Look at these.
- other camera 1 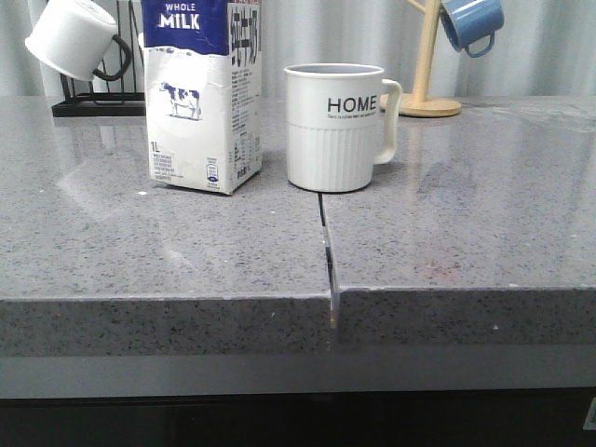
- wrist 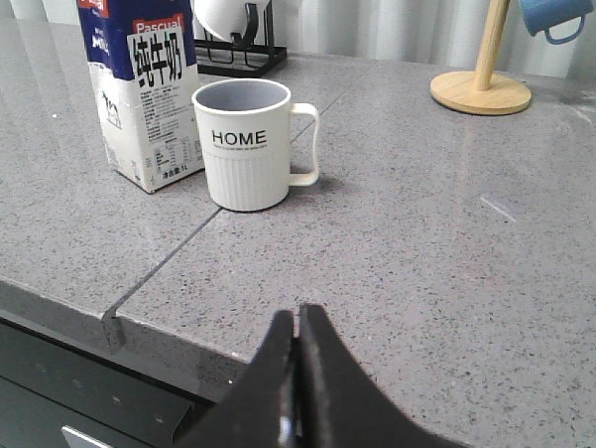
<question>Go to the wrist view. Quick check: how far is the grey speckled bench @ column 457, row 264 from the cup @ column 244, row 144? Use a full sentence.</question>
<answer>The real-world distance between the grey speckled bench @ column 457, row 264 and the cup @ column 244, row 144 is approximately 19.2 cm.</answer>
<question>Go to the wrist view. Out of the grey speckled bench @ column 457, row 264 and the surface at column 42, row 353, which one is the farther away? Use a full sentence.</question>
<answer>Between the surface at column 42, row 353 and the grey speckled bench @ column 457, row 264, the one that lies farther from the camera is the surface at column 42, row 353.</answer>
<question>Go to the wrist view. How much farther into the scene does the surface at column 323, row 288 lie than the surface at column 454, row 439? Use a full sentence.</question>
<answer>The camera's distance to the surface at column 323, row 288 is greater than its distance to the surface at column 454, row 439 by 9.5 cm.</answer>
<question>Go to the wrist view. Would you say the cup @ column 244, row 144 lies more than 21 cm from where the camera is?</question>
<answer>yep</answer>
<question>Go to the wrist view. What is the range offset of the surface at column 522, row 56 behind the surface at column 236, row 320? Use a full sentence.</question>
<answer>The surface at column 522, row 56 is more remote from the camera than the surface at column 236, row 320 by 40.7 cm.</answer>
